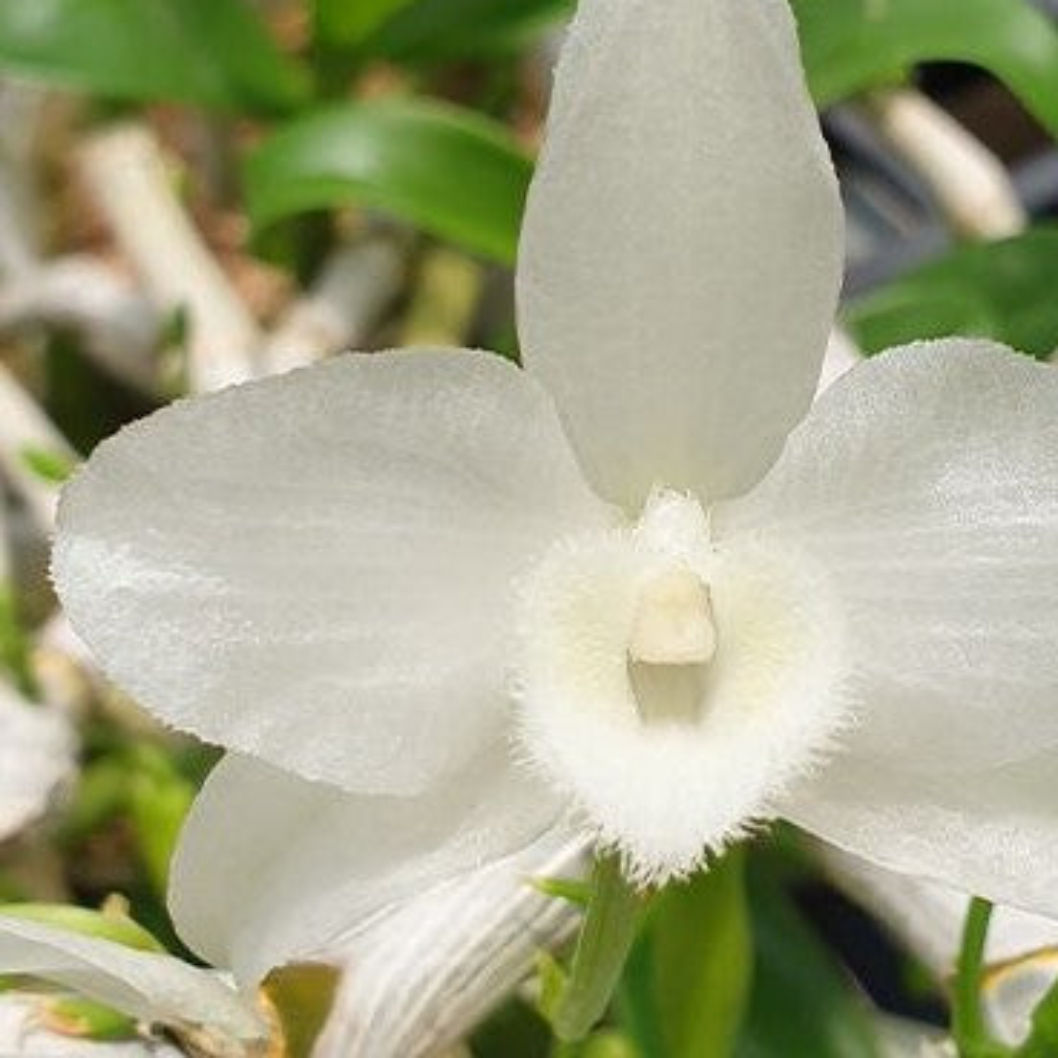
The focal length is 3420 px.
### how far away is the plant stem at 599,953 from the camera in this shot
0.168 m.

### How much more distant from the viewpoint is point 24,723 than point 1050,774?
0.054 m.

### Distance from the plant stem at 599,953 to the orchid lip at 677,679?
0.014 m.

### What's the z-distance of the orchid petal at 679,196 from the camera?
0.159 m.

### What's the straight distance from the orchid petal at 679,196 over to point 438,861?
0.034 m.

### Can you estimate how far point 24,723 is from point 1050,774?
0.080 m.

